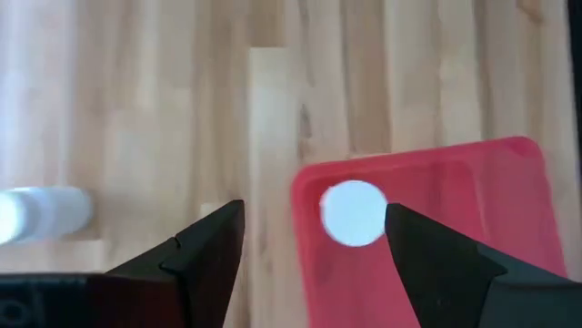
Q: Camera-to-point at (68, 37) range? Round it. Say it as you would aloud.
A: Twenty-seven centimetres
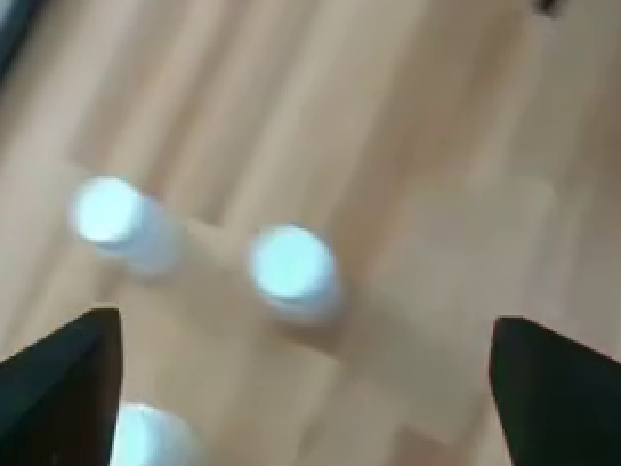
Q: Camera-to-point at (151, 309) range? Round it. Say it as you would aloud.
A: Forty-three centimetres
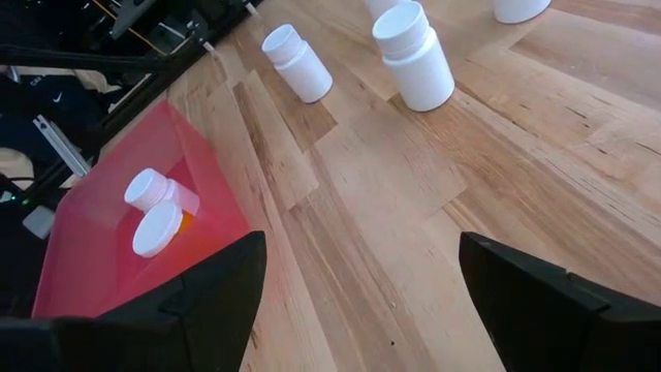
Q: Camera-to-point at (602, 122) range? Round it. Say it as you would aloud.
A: Nineteen centimetres
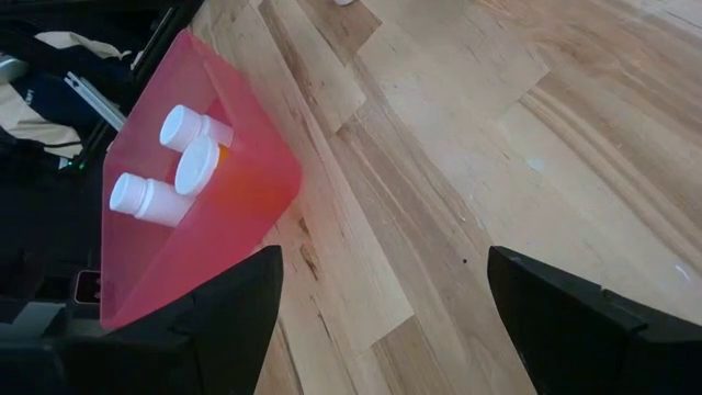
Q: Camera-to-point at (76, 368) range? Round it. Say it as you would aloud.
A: Three centimetres
